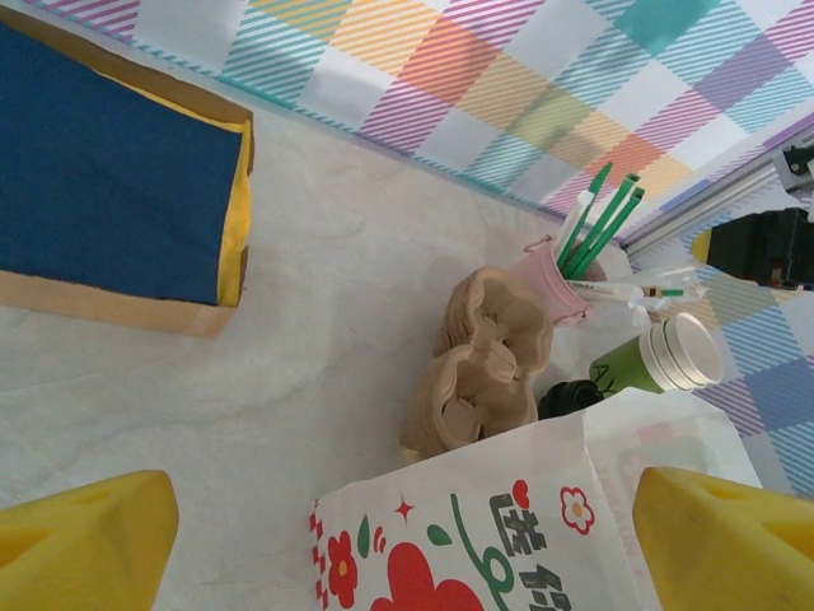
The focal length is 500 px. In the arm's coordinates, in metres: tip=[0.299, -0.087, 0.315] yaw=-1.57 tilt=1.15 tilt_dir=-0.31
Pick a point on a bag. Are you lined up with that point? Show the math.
Bag: pixel (515, 521)
Going straight down, the gripper lands at: (119, 601)
Gap right in the image: about 0.116 m
Gap up in the image: about 0.022 m
Image right, in the arm's axes = (cos(yaw), sin(yaw)) = (cos(-1.57), sin(-1.57)) = (0.001, -1.000)
Image up, in the arm's axes = (-sin(yaw), cos(yaw)) = (1.000, 0.001)
Move = gap right * image right + gap up * image up = 0.116 * (0.001, -1.000) + 0.022 * (1.000, 0.001) = (0.022, -0.116) m
Target = tip + move = (0.299, -0.087) + (0.022, -0.116) = (0.321, -0.203) m
Distance to move = sqrt(0.022^2 + (-0.116)^2) = 0.118 m
Lined up (within 0.02 m)? 0.118 >= 0.02, so no
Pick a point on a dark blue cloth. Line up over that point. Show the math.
Dark blue cloth: pixel (117, 181)
Going straight down, the gripper lands at: (119, 601)
Gap right in the image: about -0.087 m
Gap up in the image: about 0.268 m
Image right, in the arm's axes = (cos(yaw), sin(yaw)) = (cos(-1.57), sin(-1.57)) = (0.001, -1.000)
Image up, in the arm's axes = (-sin(yaw), cos(yaw)) = (1.000, 0.001)
Move = gap right * image right + gap up * image up = -0.087 * (0.001, -1.000) + 0.268 * (1.000, 0.001) = (0.268, 0.087) m
Target = tip + move = (0.299, -0.087) + (0.268, 0.087) = (0.567, 0.000) m
Distance to move = sqrt(0.268^2 + 0.087^2) = 0.282 m
Lined up before the move (within 0.02 m)? 0.282 >= 0.02, so no
